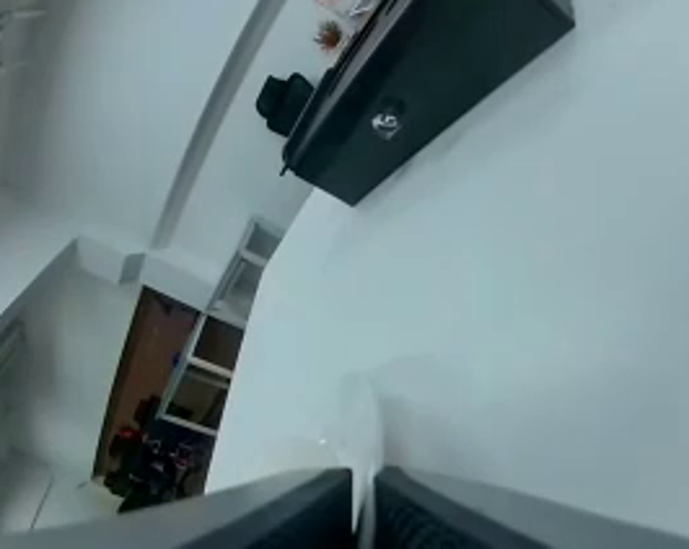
What's the z-distance of the dark box at [426, 45] from the camera in metres?
Roughly 0.19 meters.

Going by depth from the camera, is pixel [128, 340] the nearer one relative to pixel [135, 91]? Reply YES or NO.
NO.

Which object, pixel [244, 9] or pixel [594, 34], has more distance to the camera?
Pixel [244, 9].

Estimate the true distance between the dark box at [426, 45] and pixel [89, 366]. Measure in metres.
Roughly 5.23 meters.

What's the z-distance of pixel [89, 366] from the camera in metres?
Roughly 4.21 meters.

Which of these is closer to the viewer: pixel [578, 371] or pixel [249, 16]?
Pixel [578, 371].

Judging from the image, how far is pixel [249, 16] from pixel [135, 91] in metres?
Roughly 1.02 meters.

